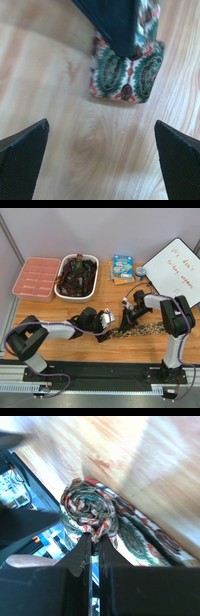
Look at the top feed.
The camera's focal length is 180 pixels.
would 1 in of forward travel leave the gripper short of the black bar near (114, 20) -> yes
